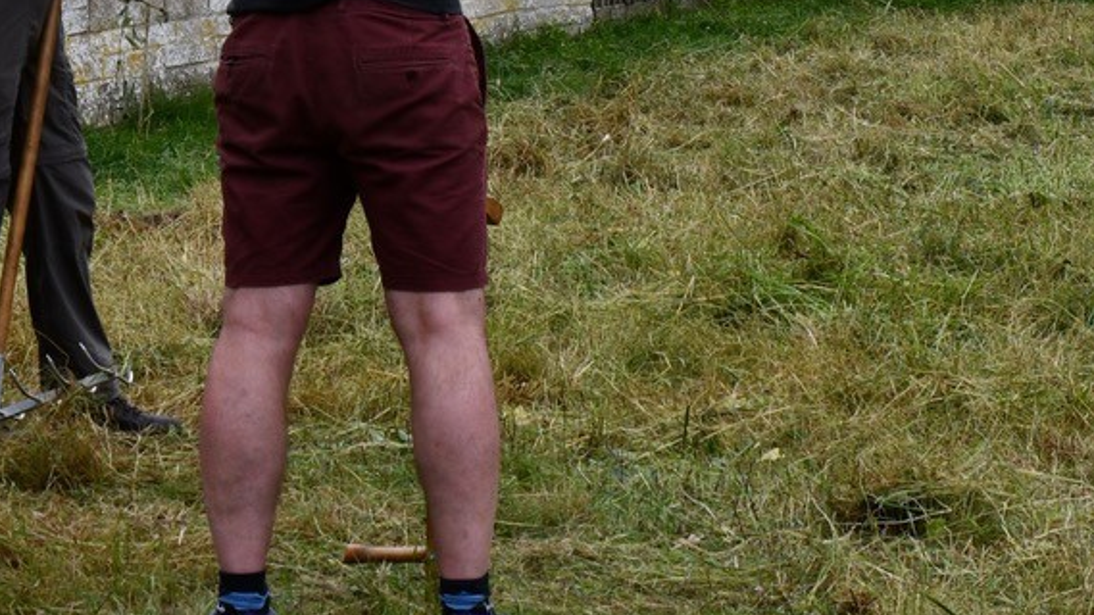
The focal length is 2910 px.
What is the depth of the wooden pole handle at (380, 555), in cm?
510.9
